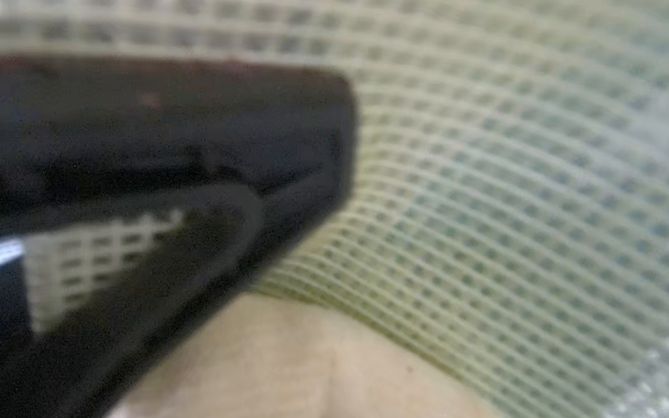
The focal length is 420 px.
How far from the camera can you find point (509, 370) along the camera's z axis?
91 millimetres

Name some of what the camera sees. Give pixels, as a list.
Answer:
- yellow mesh [487, 105]

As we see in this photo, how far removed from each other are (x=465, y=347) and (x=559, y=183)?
0.116ft

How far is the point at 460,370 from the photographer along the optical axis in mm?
95

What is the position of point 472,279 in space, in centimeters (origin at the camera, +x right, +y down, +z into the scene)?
(2.3, 1.2, 8.5)

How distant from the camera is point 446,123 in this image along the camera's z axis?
2.78 inches

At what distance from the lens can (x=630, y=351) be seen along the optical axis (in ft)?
0.271

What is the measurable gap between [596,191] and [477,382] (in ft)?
0.141

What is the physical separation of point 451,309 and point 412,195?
0.079ft

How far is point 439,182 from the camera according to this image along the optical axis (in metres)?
0.077

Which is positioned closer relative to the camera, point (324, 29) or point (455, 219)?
point (324, 29)

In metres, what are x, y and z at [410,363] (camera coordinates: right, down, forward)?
(0.014, 0.029, 0.092)

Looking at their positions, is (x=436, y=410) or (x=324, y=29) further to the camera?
(x=436, y=410)

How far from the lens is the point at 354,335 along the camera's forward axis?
8.7 cm

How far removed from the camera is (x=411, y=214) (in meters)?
0.081

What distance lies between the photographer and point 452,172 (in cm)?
7.6
